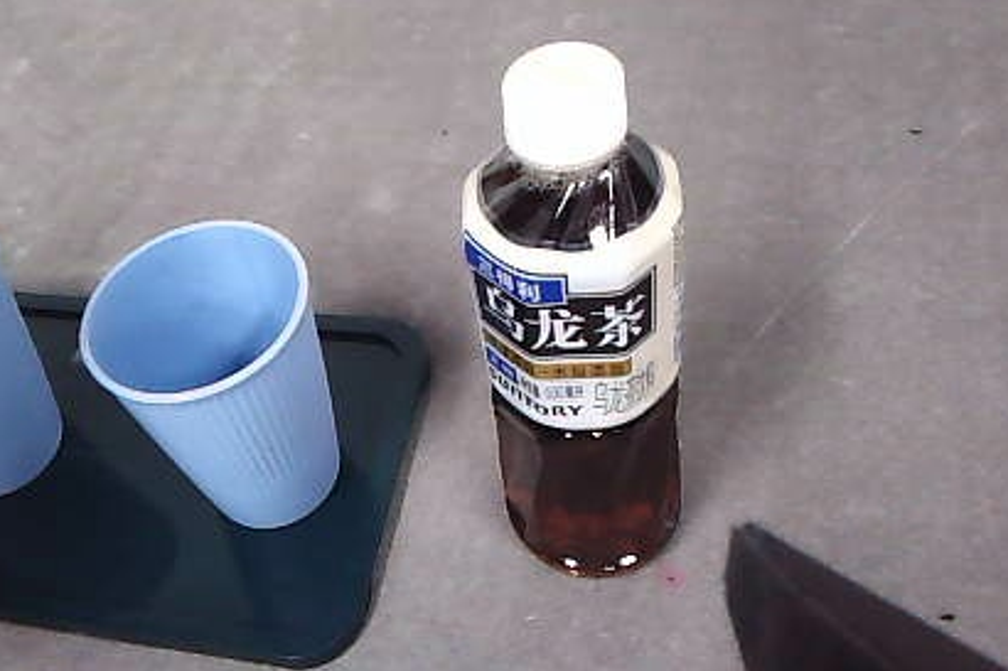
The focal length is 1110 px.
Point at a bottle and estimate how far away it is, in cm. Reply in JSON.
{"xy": [574, 210], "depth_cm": 27.9}
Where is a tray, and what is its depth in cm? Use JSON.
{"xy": [111, 549], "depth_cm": 44.7}
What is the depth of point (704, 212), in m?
0.50
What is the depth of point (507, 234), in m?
0.29
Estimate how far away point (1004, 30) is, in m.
0.54
